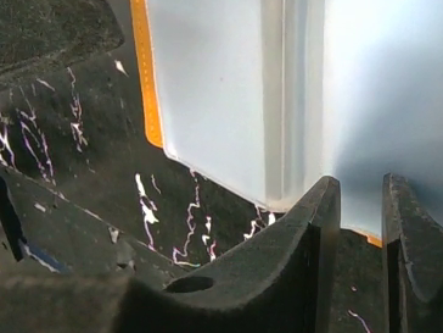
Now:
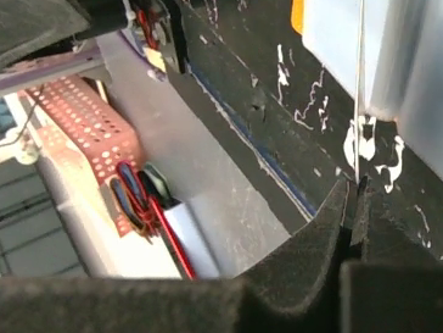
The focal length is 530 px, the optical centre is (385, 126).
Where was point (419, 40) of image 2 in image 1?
[309, 91]
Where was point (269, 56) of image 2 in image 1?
[127, 194]
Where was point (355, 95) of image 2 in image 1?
[246, 195]
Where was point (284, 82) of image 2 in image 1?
[152, 219]
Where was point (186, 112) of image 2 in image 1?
hidden
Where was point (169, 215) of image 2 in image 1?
out of view
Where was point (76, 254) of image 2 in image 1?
out of view
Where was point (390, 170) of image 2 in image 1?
hidden
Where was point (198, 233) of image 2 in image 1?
out of view
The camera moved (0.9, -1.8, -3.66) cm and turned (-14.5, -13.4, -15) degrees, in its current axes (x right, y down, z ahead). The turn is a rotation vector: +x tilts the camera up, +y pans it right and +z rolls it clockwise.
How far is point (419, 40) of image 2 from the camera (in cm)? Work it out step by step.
Same point in image 1: (309, 91)
Lens distortion: small
With the camera's turn undone = (309, 91) rotated by (14.5, 13.4, 15) degrees = (463, -51)
Parallax in y = -51 - 40 = -91 px
Pixels from centre = -51 - 126 = -177 px
Depth = (focal length × move down - pixels from centre × move ahead) / parallax = (530 × (-1.8) - (-177) × (-3.66)) / (-91) = (-954 - 647.82) / (-91) = -1601.82 / (-91) = 17.6 cm
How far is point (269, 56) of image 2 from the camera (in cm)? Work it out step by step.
Same point in image 1: (127, 194)
Lens distortion: small
With the camera's turn undone = (127, 194) rotated by (14.5, 13.4, 15) degrees = (273, 11)
Parallax in y = 11 - 56 = -45 px
Pixels from centre = 11 - 126 = -115 px
Depth = (focal length × move down - pixels from centre × move ahead) / parallax = (530 × (-1.8) - (-115) × (-3.66)) / (-45) = (-954 - 420.9) / (-45) = -1374.9 / (-45) = 30.6 cm
